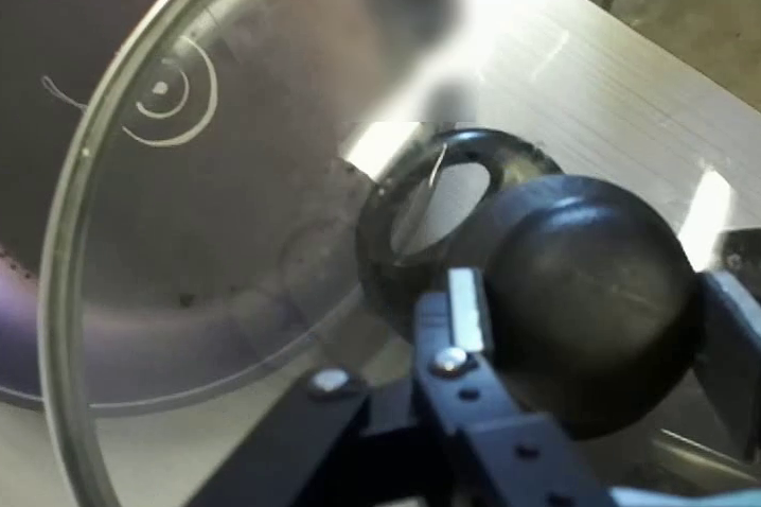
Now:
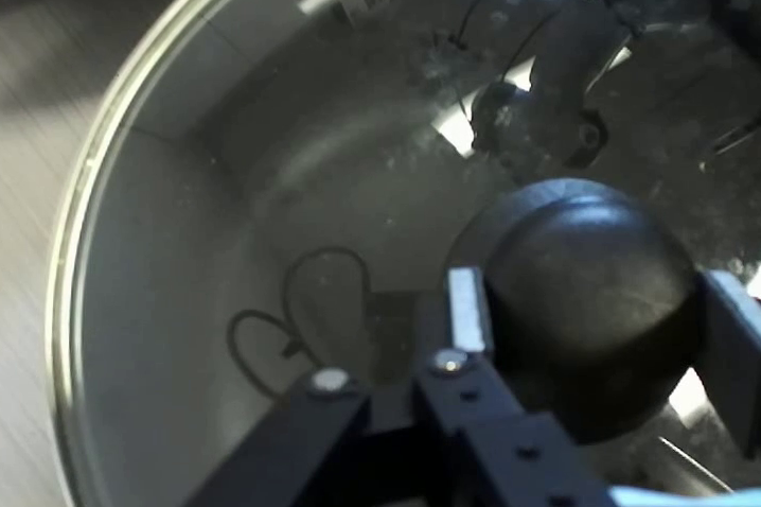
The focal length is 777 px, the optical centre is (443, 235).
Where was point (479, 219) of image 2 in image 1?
moved
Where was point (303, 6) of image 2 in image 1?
hidden
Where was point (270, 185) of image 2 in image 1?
out of view
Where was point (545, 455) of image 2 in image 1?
on the gripper
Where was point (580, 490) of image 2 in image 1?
on the gripper
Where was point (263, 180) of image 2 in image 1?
out of view
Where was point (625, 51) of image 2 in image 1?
out of view
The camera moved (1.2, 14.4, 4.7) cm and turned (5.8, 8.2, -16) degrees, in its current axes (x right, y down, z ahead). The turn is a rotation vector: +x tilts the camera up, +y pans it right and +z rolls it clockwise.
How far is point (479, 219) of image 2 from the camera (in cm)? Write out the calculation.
Same point in image 1: it moved, so can't triangulate
Estimated depth ≈ 17.5 cm
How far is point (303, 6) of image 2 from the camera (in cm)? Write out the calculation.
Same point in image 1: hidden, so can't triangulate
Estimated depth ≈ 21.3 cm
